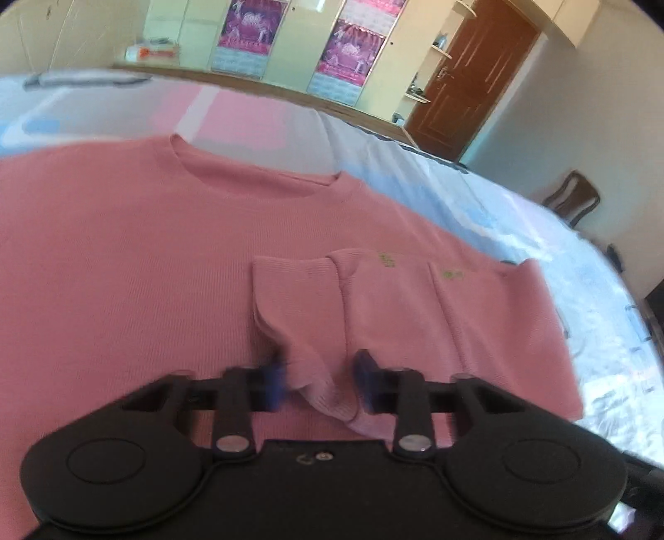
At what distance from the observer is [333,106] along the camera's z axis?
1.618 meters

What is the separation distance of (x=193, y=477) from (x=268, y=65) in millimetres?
2416

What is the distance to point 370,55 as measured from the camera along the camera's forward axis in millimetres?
1832

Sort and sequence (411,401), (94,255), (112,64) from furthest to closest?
(112,64)
(94,255)
(411,401)

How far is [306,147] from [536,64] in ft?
11.482

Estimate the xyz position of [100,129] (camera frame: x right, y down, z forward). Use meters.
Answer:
(-0.196, -0.133, 0.191)

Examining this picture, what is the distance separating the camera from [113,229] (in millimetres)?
137

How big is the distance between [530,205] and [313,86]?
2.062 meters

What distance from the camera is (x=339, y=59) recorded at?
1844 mm

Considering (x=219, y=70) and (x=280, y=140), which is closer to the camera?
(x=280, y=140)

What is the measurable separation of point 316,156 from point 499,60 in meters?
3.345

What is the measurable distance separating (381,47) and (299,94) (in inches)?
34.00

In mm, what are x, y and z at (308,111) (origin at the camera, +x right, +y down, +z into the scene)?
(-20, -215, 348)

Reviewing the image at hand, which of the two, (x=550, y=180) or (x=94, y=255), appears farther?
(x=550, y=180)

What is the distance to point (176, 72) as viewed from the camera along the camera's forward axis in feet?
4.276

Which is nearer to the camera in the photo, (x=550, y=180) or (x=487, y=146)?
(x=550, y=180)

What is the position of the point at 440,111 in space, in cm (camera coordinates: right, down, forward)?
(117.7, -173.3, 265.9)

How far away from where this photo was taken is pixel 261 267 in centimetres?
15.9

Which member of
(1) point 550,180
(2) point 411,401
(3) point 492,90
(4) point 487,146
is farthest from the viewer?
(4) point 487,146

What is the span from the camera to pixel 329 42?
1726 millimetres

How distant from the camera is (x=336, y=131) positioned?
1.081 ft

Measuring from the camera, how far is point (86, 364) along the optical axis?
0.094 metres

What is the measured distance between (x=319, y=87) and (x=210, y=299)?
237.8cm
